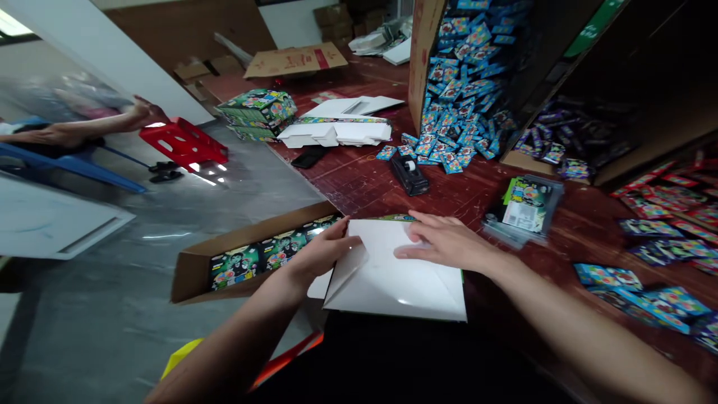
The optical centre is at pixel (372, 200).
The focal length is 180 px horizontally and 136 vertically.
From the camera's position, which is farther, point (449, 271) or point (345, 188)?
point (345, 188)

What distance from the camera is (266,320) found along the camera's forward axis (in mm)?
236

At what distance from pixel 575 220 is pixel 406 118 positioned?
0.740 m

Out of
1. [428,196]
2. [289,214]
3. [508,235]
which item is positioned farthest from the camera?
[289,214]

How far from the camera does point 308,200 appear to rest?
138.3cm

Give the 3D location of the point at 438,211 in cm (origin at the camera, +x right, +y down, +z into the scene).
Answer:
(17.4, 3.8, 46.9)

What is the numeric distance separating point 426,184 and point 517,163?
0.325m

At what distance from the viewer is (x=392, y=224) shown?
341 mm

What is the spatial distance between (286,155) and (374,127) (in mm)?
358

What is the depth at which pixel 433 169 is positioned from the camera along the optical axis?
0.564 metres

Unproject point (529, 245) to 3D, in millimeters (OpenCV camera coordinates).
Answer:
(340, 130, 385)

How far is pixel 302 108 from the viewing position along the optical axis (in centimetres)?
96.2

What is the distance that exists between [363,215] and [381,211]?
0.163ft

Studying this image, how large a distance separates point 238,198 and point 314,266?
1.624 m

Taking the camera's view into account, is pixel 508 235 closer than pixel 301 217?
Yes

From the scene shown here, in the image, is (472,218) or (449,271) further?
(472,218)

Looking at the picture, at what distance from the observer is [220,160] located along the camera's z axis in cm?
176.6

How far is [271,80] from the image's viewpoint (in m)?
1.259

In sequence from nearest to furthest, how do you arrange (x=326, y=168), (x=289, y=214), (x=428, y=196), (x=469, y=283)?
1. (x=469, y=283)
2. (x=428, y=196)
3. (x=326, y=168)
4. (x=289, y=214)

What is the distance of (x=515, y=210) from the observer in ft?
1.366

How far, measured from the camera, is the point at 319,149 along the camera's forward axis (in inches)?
27.19

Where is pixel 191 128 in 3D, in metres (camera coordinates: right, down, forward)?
(-1.771, -0.941, 1.748)

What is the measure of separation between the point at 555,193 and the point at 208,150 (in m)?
2.436
